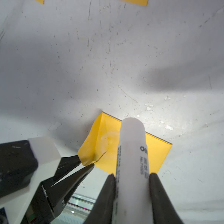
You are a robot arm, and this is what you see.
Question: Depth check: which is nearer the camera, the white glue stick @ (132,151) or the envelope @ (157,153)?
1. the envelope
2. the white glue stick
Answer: 2

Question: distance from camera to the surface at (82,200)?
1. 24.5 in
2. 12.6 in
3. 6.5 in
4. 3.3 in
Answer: 2

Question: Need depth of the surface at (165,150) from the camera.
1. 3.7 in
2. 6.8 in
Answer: 2

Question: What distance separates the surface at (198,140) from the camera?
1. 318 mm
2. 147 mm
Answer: 2

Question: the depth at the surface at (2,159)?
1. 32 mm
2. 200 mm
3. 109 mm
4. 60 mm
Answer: 3

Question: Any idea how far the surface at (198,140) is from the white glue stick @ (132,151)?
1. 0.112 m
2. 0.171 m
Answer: 1

